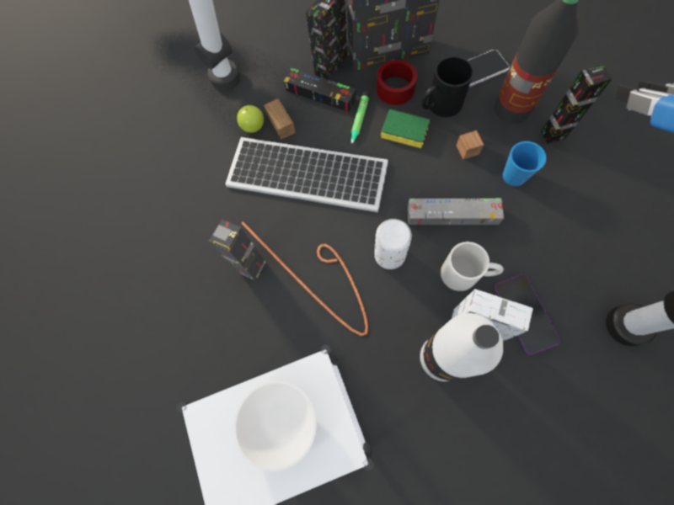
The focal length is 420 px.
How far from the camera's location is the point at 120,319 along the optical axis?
88.8 cm

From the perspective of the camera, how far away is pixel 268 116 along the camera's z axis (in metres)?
1.033

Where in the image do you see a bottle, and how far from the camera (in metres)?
(462, 348), 0.568 metres

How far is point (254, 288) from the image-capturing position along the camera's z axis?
89.4cm

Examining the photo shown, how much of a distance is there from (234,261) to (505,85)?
701mm

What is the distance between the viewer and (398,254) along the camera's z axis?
79.8 centimetres

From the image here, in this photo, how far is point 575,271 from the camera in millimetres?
866

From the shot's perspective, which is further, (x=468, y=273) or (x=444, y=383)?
(x=468, y=273)

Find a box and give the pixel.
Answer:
(497, 312)

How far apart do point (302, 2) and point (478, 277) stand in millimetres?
908

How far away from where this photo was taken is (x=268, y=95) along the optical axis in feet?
3.475

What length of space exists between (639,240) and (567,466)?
1.593 ft

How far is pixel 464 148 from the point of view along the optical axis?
940 mm

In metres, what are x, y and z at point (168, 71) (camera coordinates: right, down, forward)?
(-0.445, -0.478, 1.103)

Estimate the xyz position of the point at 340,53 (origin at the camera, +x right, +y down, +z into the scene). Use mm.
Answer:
(10, -500, 1046)

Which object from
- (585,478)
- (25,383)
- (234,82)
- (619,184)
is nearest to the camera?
(585,478)

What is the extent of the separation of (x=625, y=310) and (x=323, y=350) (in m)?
0.605

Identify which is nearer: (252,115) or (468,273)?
(468,273)

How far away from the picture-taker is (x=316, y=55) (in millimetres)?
1003

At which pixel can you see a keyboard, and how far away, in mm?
(308, 174), 958 mm
